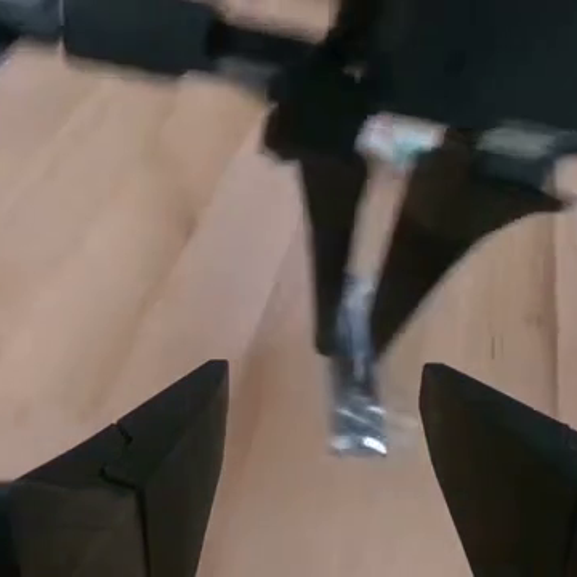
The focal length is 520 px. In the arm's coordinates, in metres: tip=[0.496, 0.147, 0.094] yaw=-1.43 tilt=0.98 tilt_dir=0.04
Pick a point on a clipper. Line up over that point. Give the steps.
Clipper: pixel (358, 399)
Going straight down, the gripper lands at: (274, 500)
Gap right in the picture ≈ 0.018 m
Gap up in the picture ≈ 0.017 m
Picture right, in the arm's axes = (cos(yaw), sin(yaw)) = (cos(-1.43), sin(-1.43)) = (0.140, -0.990)
Picture up, in the arm's axes = (-sin(yaw), cos(yaw)) = (0.990, 0.140)
Move = gap right · picture right + gap up · picture up = 0.018 · (0.140, -0.990) + 0.017 · (0.990, 0.140) = (0.019, -0.015) m
Goal = tip + move = (0.496, 0.147) + (0.019, -0.015) = (0.515, 0.132) m
Length of the move = √(0.019² + (-0.015)²) = 0.024 m
Lined up before moving (within 0.02 m)? 0.024 ≥ 0.02, so no
